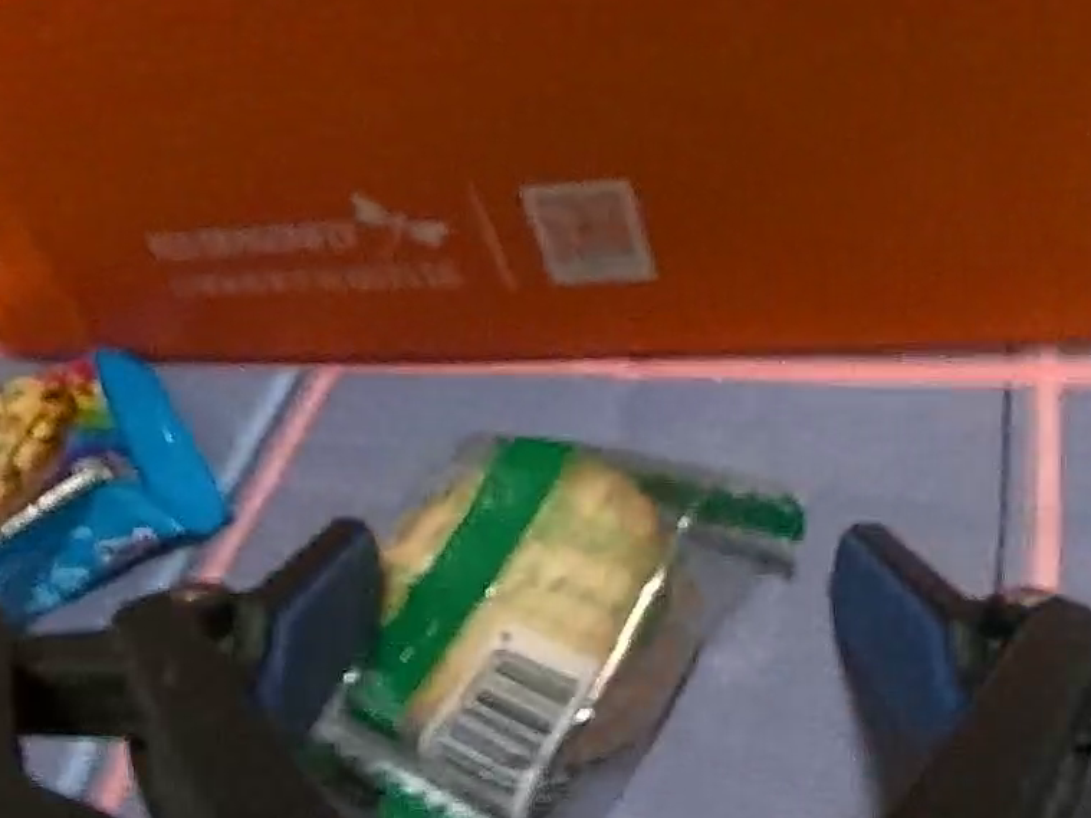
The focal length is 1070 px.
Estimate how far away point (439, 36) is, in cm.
16.4
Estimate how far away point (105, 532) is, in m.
0.19
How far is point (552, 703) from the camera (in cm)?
12.2
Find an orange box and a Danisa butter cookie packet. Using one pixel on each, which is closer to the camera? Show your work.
Orange box: at (818, 84), depth: about 15.7 cm
Danisa butter cookie packet: at (555, 584), depth: about 13.0 cm
Depths: 13.0 < 15.7
Closer: Danisa butter cookie packet
